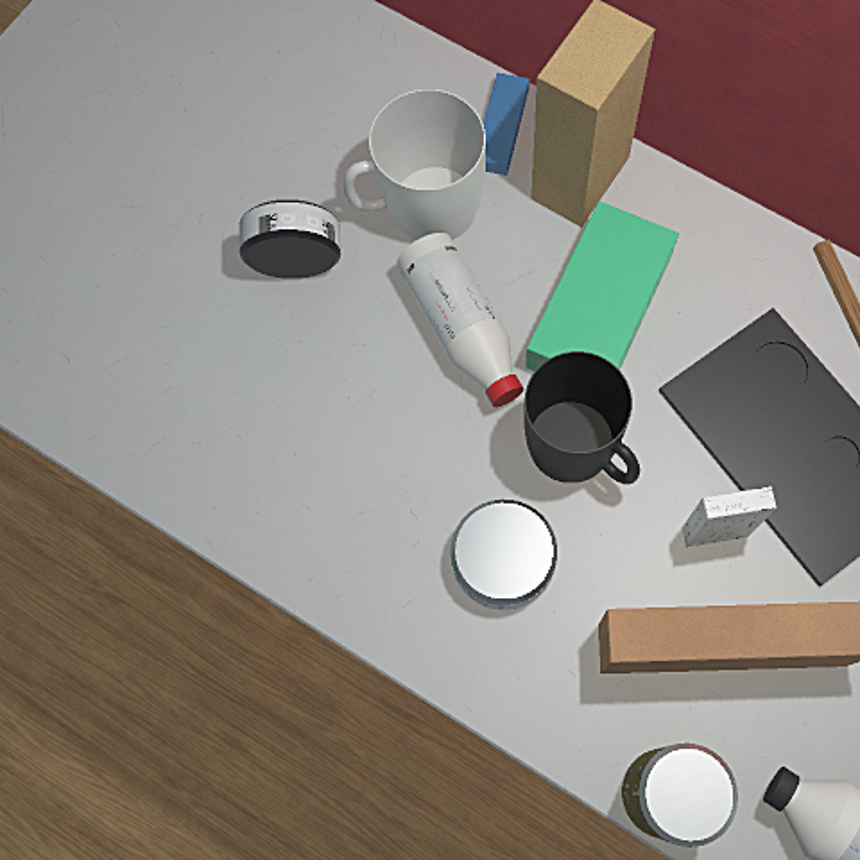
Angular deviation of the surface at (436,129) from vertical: 4°
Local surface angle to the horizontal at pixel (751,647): 2°
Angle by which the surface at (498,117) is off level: 0°
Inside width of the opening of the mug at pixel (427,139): 93 millimetres
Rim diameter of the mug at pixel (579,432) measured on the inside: 80 millimetres
